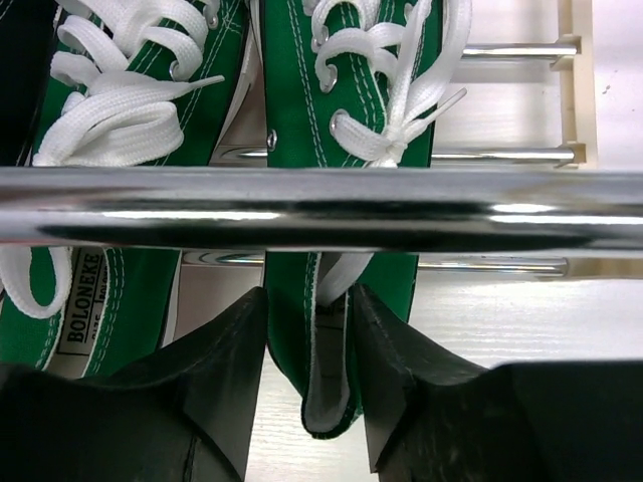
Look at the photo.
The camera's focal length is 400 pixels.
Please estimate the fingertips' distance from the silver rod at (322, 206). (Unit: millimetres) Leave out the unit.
52
